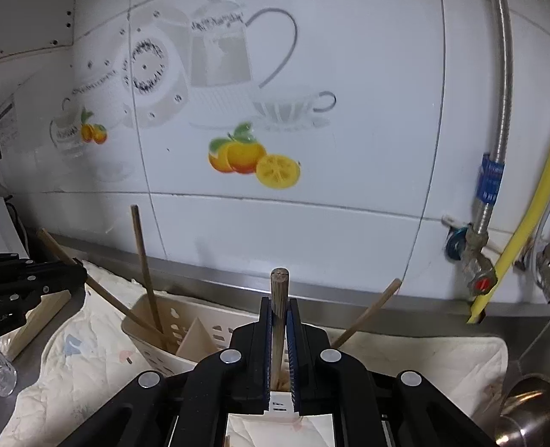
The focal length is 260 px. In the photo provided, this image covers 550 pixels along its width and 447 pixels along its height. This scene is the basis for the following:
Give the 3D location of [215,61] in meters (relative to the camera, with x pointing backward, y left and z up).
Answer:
(-0.218, 0.058, 0.160)

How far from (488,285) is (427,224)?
0.308 feet

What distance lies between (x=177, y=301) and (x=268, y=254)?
0.122 meters

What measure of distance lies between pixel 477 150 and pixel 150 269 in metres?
0.436

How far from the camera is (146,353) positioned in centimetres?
22.6

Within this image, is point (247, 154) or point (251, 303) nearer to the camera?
point (247, 154)

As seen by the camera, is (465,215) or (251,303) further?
(251,303)

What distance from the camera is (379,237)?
0.880 feet

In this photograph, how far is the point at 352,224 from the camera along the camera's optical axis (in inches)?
10.61

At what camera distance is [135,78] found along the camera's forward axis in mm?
241

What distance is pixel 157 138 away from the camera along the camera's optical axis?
27.6 cm

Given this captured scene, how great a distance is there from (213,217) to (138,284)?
17.3cm

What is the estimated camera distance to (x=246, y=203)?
291mm

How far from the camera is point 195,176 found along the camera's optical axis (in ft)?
0.948

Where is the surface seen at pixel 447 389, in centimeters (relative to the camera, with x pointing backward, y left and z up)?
(-25.6, -24.8, -23.2)

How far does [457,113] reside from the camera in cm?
18.3

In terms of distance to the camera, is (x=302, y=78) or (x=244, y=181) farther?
(x=244, y=181)
